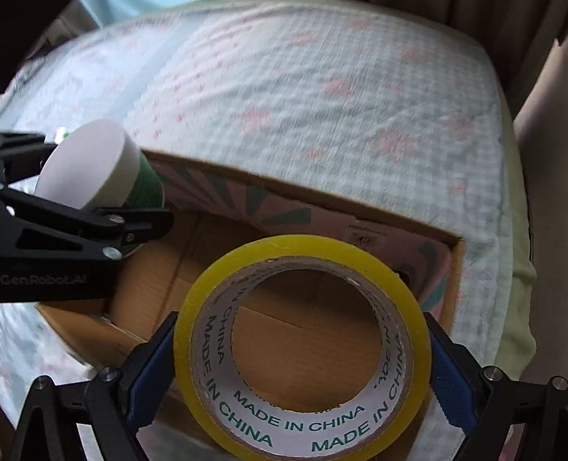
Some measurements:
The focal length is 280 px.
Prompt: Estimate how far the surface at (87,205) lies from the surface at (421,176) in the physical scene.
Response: 11.6 inches

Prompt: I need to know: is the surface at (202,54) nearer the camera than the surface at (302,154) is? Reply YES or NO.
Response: NO

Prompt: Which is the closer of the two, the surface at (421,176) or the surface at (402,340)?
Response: The surface at (402,340)

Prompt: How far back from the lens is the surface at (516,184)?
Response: 10.2 inches

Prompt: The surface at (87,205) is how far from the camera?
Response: 4.2 inches

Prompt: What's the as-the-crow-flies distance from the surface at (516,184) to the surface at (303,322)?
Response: 12.6 inches

